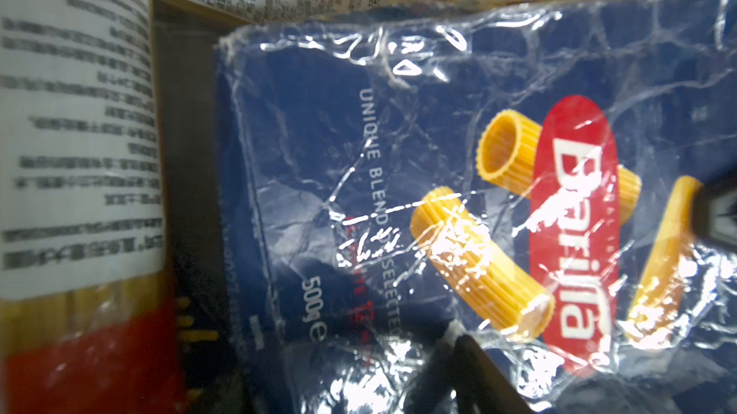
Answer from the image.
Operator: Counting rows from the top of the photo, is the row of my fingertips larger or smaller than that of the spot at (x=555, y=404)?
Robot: Smaller
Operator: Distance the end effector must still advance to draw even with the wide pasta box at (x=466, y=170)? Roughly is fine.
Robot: 23 millimetres
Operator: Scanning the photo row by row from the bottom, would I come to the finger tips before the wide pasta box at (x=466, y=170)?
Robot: Yes
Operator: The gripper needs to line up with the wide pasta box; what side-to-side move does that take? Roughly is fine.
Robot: Right 34 millimetres
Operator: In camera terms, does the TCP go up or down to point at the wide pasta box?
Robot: Up
